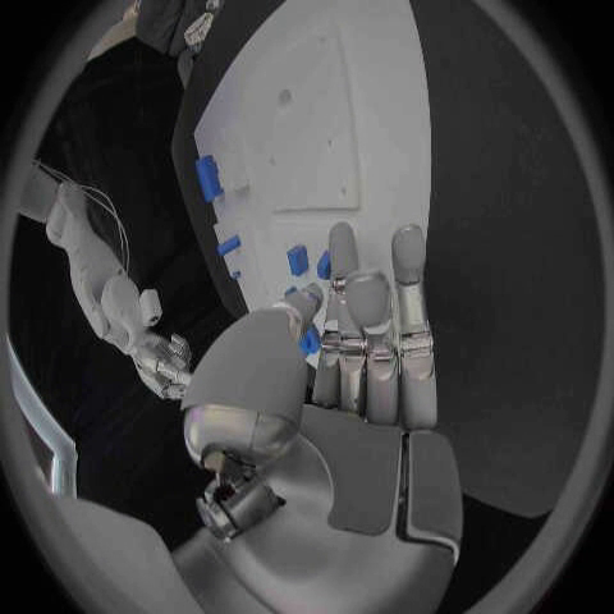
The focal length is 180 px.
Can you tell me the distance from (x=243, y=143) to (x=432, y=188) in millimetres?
200

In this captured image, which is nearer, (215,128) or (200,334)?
(215,128)

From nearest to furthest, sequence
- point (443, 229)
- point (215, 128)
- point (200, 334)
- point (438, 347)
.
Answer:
point (443, 229) < point (438, 347) < point (215, 128) < point (200, 334)

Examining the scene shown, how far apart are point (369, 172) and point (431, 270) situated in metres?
0.073

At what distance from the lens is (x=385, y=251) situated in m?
0.125

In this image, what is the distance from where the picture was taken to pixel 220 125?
17.1cm

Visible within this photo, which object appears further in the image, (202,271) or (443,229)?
(202,271)

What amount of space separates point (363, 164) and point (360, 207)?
0.089ft

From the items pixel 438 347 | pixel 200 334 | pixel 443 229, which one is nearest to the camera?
pixel 443 229

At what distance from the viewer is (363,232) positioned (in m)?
0.129

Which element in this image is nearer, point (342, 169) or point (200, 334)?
point (342, 169)

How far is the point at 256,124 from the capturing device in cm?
13.7

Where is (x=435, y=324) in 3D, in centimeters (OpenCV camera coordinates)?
(10.8, 1.1, 12.3)

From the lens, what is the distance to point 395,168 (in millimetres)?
90

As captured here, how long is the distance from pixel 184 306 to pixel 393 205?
1256mm

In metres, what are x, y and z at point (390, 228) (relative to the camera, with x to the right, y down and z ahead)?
(0.060, -0.047, 0.113)

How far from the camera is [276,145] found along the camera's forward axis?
0.135 m

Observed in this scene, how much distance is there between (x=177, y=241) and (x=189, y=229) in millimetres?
96

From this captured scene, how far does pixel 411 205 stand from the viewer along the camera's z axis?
96mm

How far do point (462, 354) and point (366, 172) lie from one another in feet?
0.465

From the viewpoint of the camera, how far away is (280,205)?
168 millimetres

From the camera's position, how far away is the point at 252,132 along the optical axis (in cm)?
14.6

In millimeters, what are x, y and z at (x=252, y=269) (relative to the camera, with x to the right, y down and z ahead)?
(-94, -52, 278)
